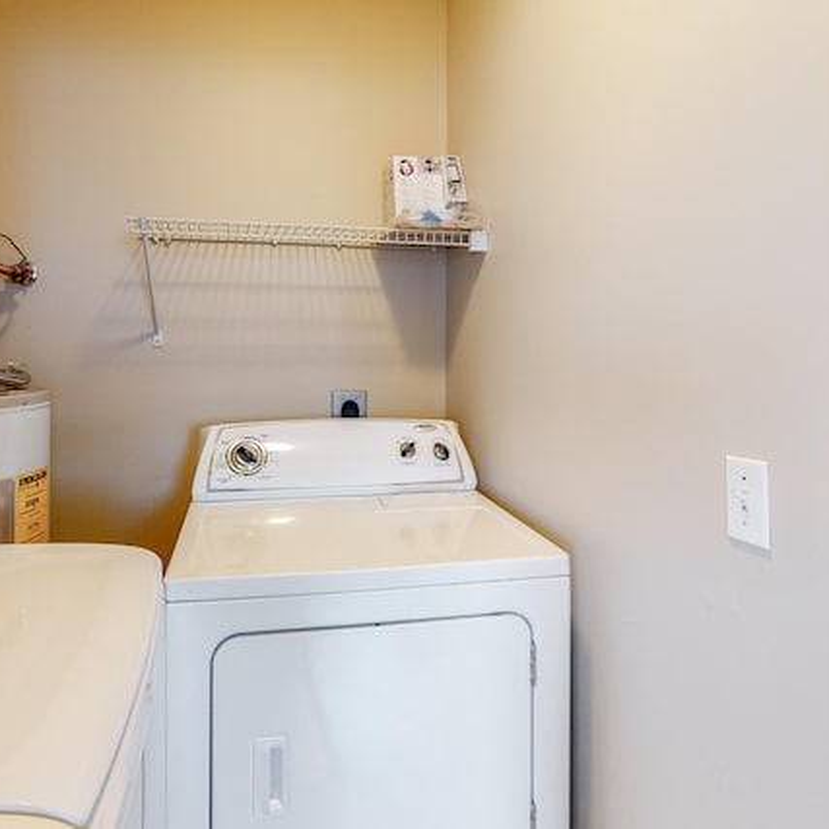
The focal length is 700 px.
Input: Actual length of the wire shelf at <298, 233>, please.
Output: About 0.89 m
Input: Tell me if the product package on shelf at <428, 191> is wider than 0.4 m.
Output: No
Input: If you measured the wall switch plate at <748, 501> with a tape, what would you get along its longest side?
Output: About 0.11 m
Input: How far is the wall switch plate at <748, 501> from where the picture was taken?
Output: About 0.91 m
